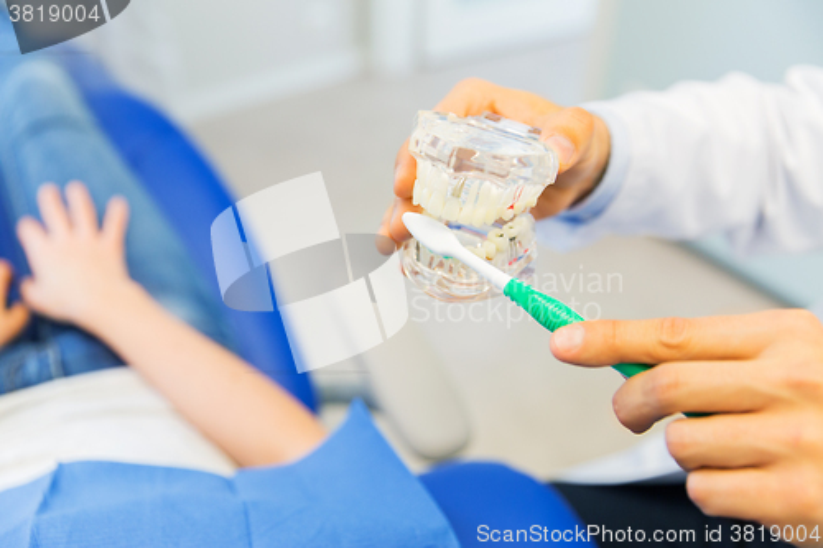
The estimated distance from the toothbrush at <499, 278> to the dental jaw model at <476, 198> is 1.4 in.
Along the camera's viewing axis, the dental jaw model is 14.5 in out.
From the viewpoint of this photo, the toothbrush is 14.1 in away.
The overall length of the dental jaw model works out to 3.2 in.
